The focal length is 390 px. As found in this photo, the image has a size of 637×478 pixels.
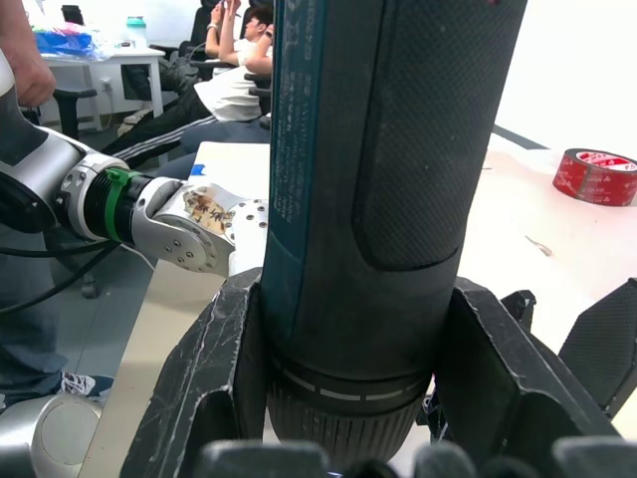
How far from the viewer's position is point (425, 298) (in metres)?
0.068

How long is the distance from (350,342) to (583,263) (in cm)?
42.1

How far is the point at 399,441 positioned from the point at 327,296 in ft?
0.142

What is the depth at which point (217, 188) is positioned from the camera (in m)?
0.280

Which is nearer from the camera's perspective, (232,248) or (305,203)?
(305,203)

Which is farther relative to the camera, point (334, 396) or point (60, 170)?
point (60, 170)

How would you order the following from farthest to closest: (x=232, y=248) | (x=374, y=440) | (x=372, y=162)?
(x=232, y=248) > (x=374, y=440) > (x=372, y=162)

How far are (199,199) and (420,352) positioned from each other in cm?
22.5

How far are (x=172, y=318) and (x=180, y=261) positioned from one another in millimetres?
47

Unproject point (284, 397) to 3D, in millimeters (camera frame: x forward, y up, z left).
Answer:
(80, -33, 7)

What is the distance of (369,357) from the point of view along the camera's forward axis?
0.070 m

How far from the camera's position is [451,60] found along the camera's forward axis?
5.3 cm

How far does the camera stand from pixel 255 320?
0.076m

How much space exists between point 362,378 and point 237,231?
0.192 meters

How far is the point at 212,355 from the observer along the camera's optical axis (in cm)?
6.1

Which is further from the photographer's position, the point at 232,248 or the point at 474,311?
the point at 232,248

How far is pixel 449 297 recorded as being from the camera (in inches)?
2.90

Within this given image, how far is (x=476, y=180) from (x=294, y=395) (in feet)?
0.172

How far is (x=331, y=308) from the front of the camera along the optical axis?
0.066 m

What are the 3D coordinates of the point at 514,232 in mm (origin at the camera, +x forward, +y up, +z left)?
(448, 4, -221)

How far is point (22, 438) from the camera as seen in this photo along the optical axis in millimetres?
338

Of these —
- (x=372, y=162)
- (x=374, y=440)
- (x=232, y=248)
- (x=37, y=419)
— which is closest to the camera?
(x=372, y=162)

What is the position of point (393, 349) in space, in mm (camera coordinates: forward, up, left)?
(70, -20, -13)
